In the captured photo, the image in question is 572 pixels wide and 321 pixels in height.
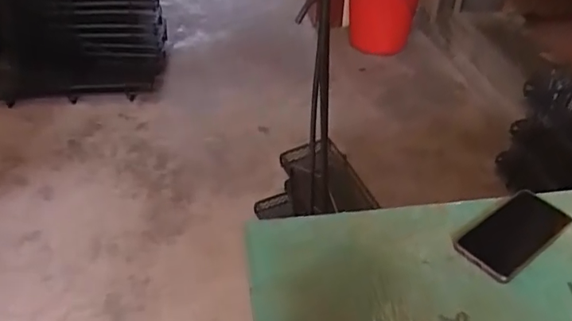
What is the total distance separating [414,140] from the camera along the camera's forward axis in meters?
1.874

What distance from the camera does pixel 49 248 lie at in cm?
138.3

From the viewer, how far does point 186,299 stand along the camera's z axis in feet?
4.276

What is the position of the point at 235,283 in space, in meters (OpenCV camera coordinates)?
(-0.131, 0.321, 1.320)

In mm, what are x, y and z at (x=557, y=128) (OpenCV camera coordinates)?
(808, -96, 1494)

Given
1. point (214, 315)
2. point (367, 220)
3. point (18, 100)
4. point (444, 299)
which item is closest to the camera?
point (444, 299)

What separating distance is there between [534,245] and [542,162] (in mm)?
1057

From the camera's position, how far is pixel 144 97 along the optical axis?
2031mm

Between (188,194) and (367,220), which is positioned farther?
(188,194)

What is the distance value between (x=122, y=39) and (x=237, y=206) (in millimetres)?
977

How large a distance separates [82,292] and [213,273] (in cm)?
33.2

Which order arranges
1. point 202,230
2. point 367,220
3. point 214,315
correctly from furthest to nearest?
point 202,230
point 214,315
point 367,220

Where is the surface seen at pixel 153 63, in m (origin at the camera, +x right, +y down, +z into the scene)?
(-0.578, -0.424, 2.216)

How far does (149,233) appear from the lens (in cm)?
143.2

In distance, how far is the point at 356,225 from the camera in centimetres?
62.1

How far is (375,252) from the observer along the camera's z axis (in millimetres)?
598

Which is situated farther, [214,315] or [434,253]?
[214,315]

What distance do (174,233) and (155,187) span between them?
0.721 feet

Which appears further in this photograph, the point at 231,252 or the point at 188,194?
the point at 188,194

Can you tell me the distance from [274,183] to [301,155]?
0.199m

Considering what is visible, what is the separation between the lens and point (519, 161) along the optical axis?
1628 mm

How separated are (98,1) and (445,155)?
1434 millimetres

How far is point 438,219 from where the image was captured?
0.635m
